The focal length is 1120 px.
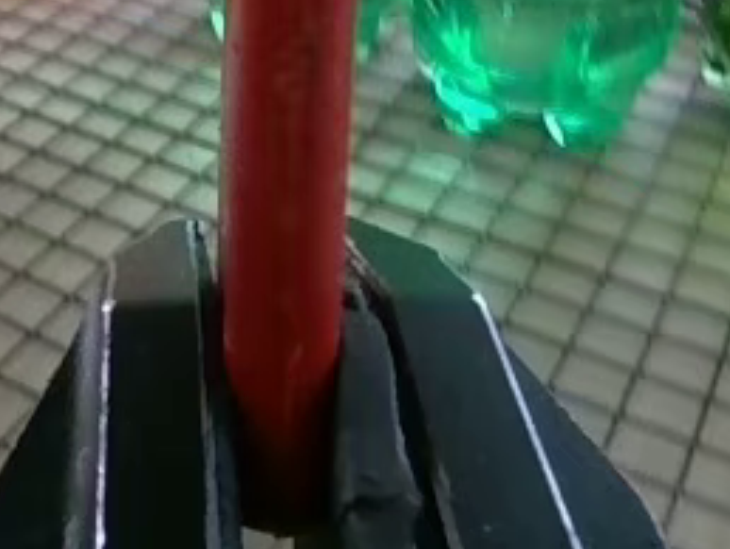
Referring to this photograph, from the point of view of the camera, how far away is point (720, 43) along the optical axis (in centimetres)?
29.8

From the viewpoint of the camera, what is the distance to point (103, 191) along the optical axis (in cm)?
25.8

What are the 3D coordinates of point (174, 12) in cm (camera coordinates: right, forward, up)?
(-5.7, 32.7, 7.9)

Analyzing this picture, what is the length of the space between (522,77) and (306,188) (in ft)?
0.73

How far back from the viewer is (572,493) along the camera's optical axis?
0.223 feet

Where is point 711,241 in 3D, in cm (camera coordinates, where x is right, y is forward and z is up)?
(7.6, 27.1, 0.8)

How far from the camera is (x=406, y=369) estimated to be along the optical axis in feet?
0.24

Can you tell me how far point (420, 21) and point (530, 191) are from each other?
0.05 m

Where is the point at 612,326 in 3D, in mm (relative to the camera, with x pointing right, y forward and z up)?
(49, 245, -10)

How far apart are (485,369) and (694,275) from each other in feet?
0.64

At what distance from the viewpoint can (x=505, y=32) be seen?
27.2 centimetres

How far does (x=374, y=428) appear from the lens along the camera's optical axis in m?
0.07

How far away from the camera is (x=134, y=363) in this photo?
0.07 meters

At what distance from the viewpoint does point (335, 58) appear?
0.201 ft

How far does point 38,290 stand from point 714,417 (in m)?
0.13

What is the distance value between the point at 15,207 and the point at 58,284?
1.14 inches

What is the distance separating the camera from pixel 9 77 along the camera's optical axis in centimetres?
29.1
